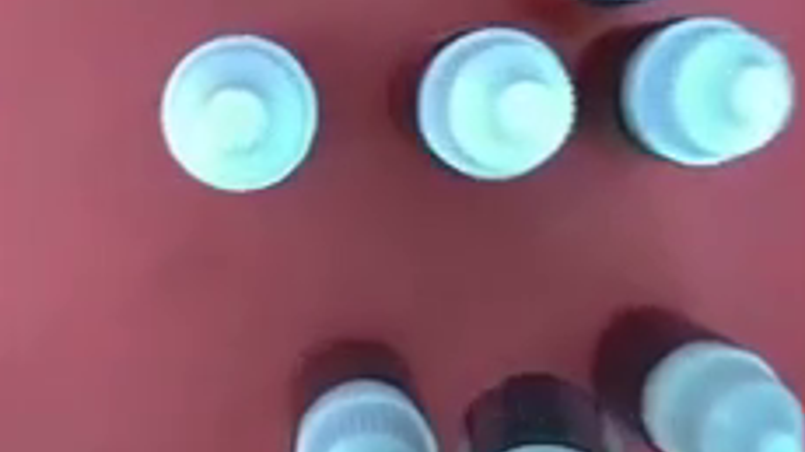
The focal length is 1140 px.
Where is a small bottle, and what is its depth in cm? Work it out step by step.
Position in the image: (236, 92)
Edges: (239, 36), (239, 190)
Apparent size = 190 - 36 = 154 px
Actual size: about 1.7 cm
Distance from the camera = focal length * actual size / apparent size = 1140 * 1.7 / 154 = 12.6 cm
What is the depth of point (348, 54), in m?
0.16
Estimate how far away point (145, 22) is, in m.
0.16
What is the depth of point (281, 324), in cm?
17.1
